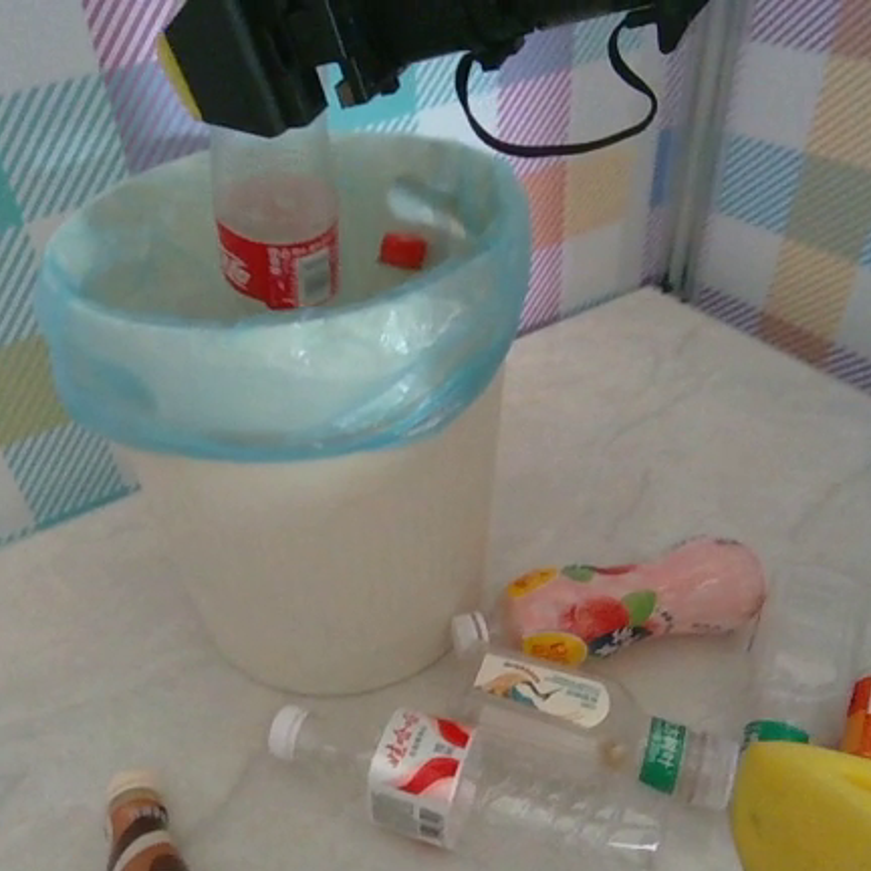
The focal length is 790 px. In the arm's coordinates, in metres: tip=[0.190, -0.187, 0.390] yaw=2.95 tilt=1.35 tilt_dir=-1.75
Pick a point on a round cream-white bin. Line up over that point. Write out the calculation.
Round cream-white bin: pixel (325, 555)
Where the gripper would land: below the picture
Offset right in the picture ≈ -0.031 m
Offset up in the picture ≈ 0.266 m
Picture right, in the arm's axes = (cos(yaw), sin(yaw)) = (cos(2.95), sin(2.95)) = (-0.982, 0.190)
Picture up, in the arm's axes = (-sin(yaw), cos(yaw)) = (-0.190, -0.982)
Move = offset right × picture right + offset up × picture up = -0.031 × (-0.982, 0.190) + 0.266 × (-0.190, -0.982) = (-0.020, -0.267) m
Goal = tip + move = (0.190, -0.187) + (-0.020, -0.267) = (0.170, -0.454) m
Distance to move = √((-0.020)² + (-0.267)²) = 0.268 m
Lined up before the move (within 0.02 m)? 0.268 ≥ 0.02, so no
